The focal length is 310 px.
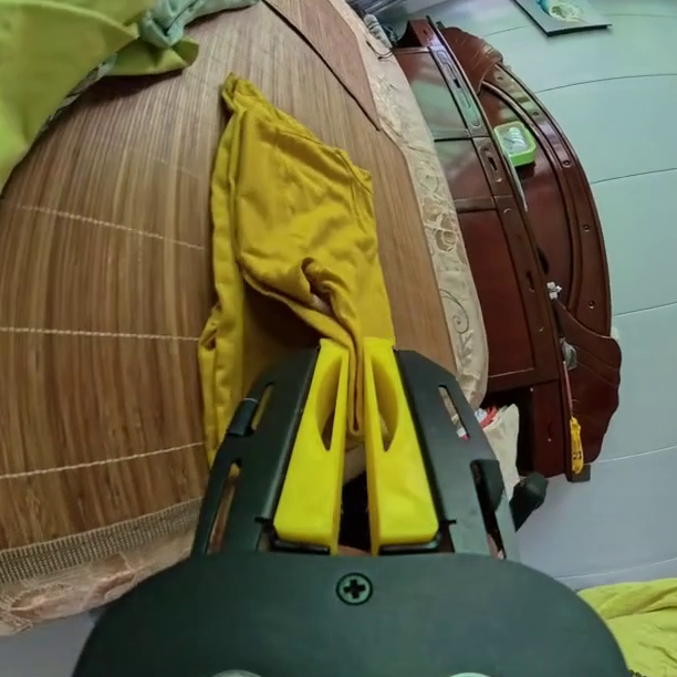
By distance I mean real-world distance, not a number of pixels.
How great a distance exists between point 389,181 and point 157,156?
67.3cm

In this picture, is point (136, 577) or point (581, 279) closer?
point (136, 577)

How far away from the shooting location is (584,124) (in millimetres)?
1030

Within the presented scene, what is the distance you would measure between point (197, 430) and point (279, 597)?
0.18 meters

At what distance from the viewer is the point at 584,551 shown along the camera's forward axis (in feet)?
3.22

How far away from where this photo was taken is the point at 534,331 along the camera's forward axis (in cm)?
99.0

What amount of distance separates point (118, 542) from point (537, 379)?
1.19 m

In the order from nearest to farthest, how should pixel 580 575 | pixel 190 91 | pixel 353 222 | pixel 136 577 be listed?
pixel 136 577
pixel 190 91
pixel 353 222
pixel 580 575

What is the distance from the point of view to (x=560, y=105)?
3.574ft

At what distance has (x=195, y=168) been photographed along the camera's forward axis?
0.24 metres

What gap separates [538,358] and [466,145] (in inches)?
36.92

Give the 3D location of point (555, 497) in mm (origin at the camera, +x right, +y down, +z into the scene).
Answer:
(993, 729, 1099)

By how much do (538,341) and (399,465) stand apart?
115.1 centimetres

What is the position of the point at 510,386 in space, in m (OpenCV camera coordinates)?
(0.613, 0.170, 0.998)

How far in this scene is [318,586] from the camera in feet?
0.15

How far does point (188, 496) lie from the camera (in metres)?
0.18

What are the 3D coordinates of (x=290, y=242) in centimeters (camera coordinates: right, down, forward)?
(-4.9, -9.7, 30.6)

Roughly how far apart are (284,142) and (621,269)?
1447 millimetres

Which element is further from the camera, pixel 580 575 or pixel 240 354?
pixel 580 575

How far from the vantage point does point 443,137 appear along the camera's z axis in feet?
3.78

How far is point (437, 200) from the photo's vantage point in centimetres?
103.5

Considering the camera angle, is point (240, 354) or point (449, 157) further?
point (449, 157)

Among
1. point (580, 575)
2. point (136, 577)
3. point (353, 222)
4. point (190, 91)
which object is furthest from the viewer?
point (580, 575)
